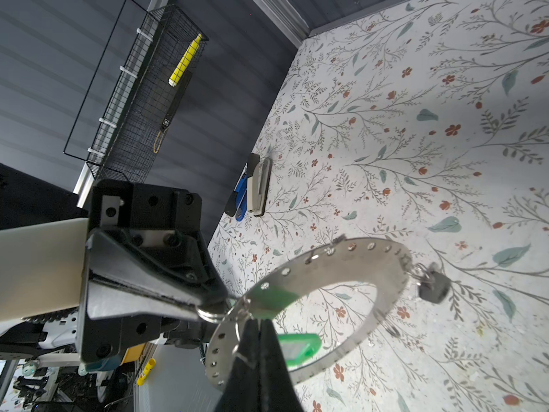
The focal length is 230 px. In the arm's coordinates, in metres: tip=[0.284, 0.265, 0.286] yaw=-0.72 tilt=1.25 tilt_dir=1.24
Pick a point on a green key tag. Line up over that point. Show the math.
Green key tag: pixel (300, 345)
Spot straight below the gripper: (452, 353)
Error right in the picture ≈ -0.026 m
Error up in the picture ≈ 0.000 m
Picture right, in the arm's axes = (cos(yaw), sin(yaw)) = (cos(-0.72), sin(-0.72)) = (0.752, -0.659)
Picture up, in the arm's axes = (-sin(yaw), cos(yaw)) = (0.659, 0.752)
Move = error right × picture right + error up × picture up = -0.026 × (0.752, -0.659) + 0.000 × (0.659, 0.752) = (-0.020, 0.017) m
Target = tip + move = (0.284, 0.265) + (-0.020, 0.017) = (0.264, 0.282) m
Length of the move = √((-0.020)² + 0.017²) = 0.026 m
Lined up already (within 0.02 m)? 0.026 ≥ 0.02, so no
